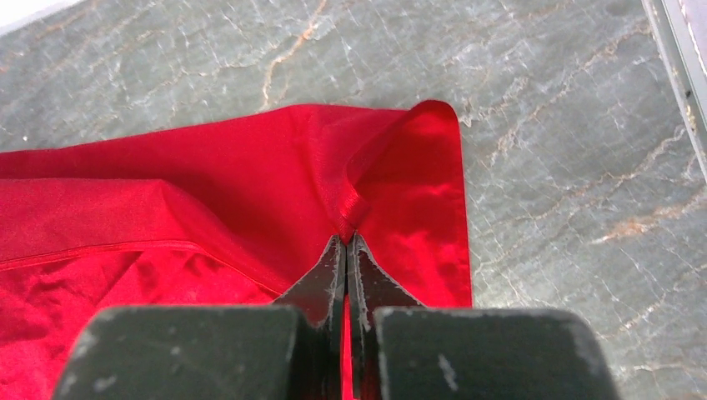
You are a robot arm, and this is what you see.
**Question:** What's the depth of point [617, 113] in this frame?
**Answer:** Approximately 23 cm

**Question:** How far into the scene is point [614, 363], counting from the camera?
**Answer:** Approximately 22 cm

**Question:** Judging from the image, how far is point [619, 251] from point [471, 228]?
**Answer:** Approximately 9 cm

**Question:** Point [564, 119] — depth?
**Answer:** Approximately 24 cm

**Question:** Please report the distance between the lens and point [77, 296].
**Answer:** Approximately 33 cm

**Question:** Find the real distance, not the image one, between point [617, 113] and point [614, 363].
**Answer:** Approximately 16 cm

**Question:** Estimate the camera's range to point [619, 251].
**Answer:** Approximately 23 cm

